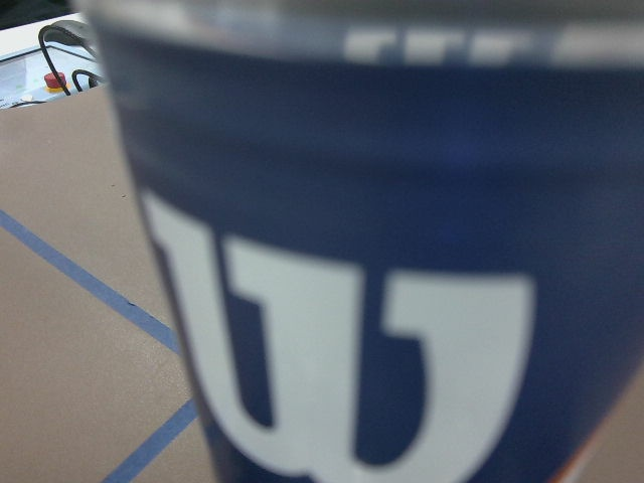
the point at 106,272-the point at 103,464 closer to camera: point at 103,464
the point at 35,265 compared to the point at 215,345, nearer: point at 215,345
the point at 456,336 camera distance (centimeters): 15.1
the point at 15,90 distance from viewpoint (centimeters): 71.4
the point at 157,315 depth (from camera) (centimeters): 28.3
the point at 215,345 distance from the point at 103,464 (centimeters): 10.8
